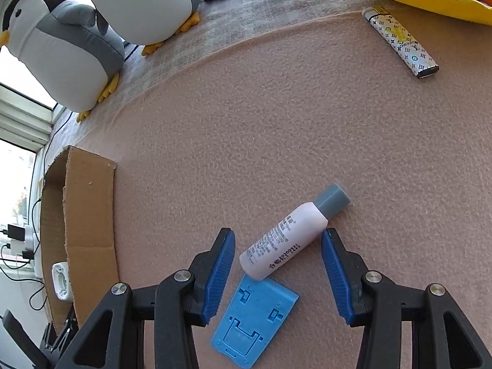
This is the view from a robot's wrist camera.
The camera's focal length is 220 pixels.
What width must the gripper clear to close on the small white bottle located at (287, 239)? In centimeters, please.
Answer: about 1.9 centimeters
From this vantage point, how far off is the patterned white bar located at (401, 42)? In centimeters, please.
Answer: about 12.6 centimeters
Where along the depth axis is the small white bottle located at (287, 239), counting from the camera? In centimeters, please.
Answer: about 11.6 centimeters
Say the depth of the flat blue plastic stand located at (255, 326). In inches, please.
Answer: about 4.8 inches
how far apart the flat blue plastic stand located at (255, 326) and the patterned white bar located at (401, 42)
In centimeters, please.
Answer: about 22.5 centimeters
